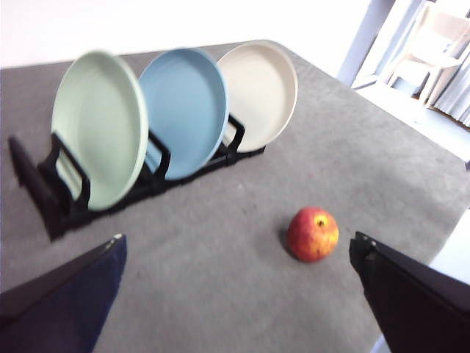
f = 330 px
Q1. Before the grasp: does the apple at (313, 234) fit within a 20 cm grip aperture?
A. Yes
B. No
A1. A

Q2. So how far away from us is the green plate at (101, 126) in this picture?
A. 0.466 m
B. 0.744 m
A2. A

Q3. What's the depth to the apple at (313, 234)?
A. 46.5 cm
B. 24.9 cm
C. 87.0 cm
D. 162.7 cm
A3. A

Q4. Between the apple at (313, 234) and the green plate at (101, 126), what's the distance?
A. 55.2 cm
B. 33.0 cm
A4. B

